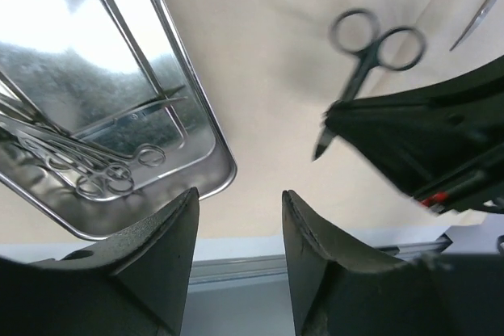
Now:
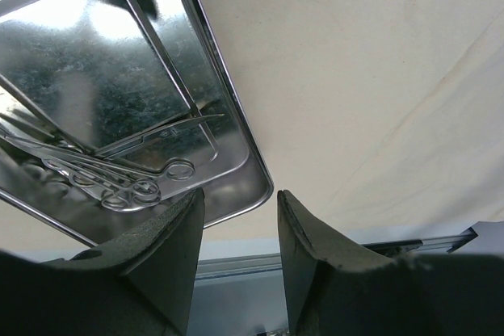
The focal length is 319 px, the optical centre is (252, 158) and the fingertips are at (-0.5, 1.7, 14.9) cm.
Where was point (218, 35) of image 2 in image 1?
[178, 23]
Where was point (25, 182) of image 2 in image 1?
[2, 162]
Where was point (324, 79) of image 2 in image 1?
[278, 69]
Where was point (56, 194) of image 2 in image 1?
[32, 177]
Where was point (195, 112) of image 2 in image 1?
[162, 96]
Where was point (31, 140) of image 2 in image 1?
[9, 117]
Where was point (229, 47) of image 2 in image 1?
[189, 34]
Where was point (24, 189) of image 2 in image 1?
[4, 169]
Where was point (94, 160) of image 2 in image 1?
[69, 141]
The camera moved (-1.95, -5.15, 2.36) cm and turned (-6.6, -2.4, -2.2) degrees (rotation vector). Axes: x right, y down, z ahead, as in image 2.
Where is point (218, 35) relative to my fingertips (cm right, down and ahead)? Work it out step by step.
Match in image 1: (178, 23)
Lens distortion: small
With the camera's turn undone = (178, 23) rotated by (6.6, 2.4, 2.2) degrees = (194, -24)
Shift in y = -24 − 35 = -59 px
Pixels from centre = -24 − 158 = -182 px
Depth = (focal length × move down − pixels from centre × move ahead) ÷ shift = (319 × (-5.15) − (-182) × 2.36) ÷ (-59) = (-1642.85 − (-429.52)) ÷ (-59) = -1213.33 ÷ (-59) = 20.6 cm
Right of the camera = (x − centre x) × depth ÷ focal length = (218 − 252) × 20.6 ÷ 319 = -2.2 cm
Down from the camera = (y − centre y) × depth ÷ focal length = (35 − 158) × 20.6 ÷ 319 = -7.9 cm
Offset = (right, down, depth) − fingertips = (-2.2, -7.9, 20.6) − (-0.5, 1.7, 14.9) = (-1.7, -9.6, 5.7) cm
Is that point where the fingertips would close? no
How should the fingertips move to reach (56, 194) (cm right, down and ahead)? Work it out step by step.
Match in image 1: (32, 177)
Lens distortion: small
With the camera's turn undone = (32, 177) rotated by (6.6, 2.4, 2.2) degrees = (51, 132)
Shift in y = 132 − 194 = -62 px
Pixels from centre = 132 − 158 = -26 px
Depth = (focal length × move down − pixels from centre × move ahead) ÷ shift = (319 × (-5.15) − (-26) × 2.36) ÷ (-62) = (-1642.85 − (-61.36)) ÷ (-62) = -1581.49 ÷ (-62) = 25.5 cm
Right of the camera ≈ -15.9 cm
Down from the camera ≈ 2.9 cm
Offset = (right, down, depth) − fingertips = (-15.9, 2.9, 25.5) − (-0.5, 1.7, 14.9) = (-15.4, 1.2, 10.6) cm
Is that point where the fingertips would close? no
